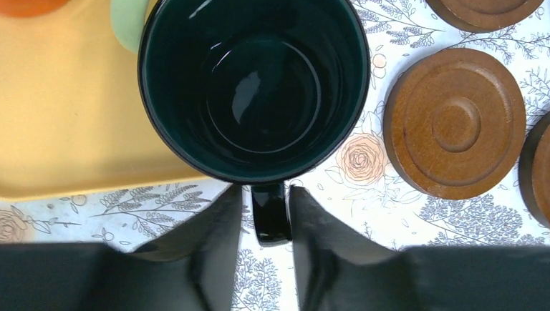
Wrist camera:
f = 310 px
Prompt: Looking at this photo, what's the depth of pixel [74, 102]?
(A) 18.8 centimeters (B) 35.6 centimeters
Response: (A) 18.8 centimeters

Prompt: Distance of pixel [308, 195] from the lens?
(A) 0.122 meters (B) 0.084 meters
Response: (A) 0.122 meters

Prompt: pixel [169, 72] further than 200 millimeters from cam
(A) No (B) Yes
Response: (A) No

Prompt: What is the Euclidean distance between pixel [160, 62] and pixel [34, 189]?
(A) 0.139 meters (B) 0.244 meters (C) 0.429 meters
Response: (A) 0.139 meters

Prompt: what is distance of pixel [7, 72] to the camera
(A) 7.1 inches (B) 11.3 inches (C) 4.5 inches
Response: (A) 7.1 inches

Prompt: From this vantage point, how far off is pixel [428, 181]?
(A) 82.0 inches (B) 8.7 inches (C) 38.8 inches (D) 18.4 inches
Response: (B) 8.7 inches

